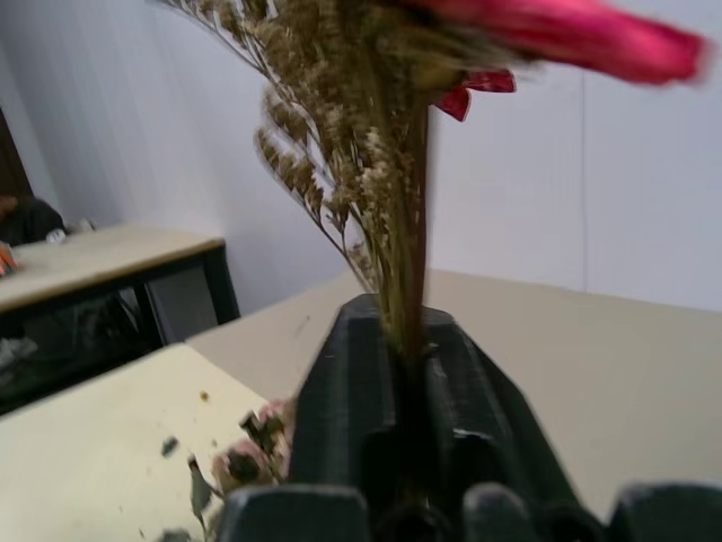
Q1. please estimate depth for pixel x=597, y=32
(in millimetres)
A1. 62

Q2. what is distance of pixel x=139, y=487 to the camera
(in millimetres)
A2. 363

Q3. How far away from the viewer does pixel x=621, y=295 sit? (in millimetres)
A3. 549

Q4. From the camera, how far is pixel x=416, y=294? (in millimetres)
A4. 71

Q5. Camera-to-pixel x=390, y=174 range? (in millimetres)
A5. 71

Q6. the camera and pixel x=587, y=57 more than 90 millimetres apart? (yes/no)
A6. no

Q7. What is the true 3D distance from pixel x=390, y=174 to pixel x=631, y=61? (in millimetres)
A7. 38

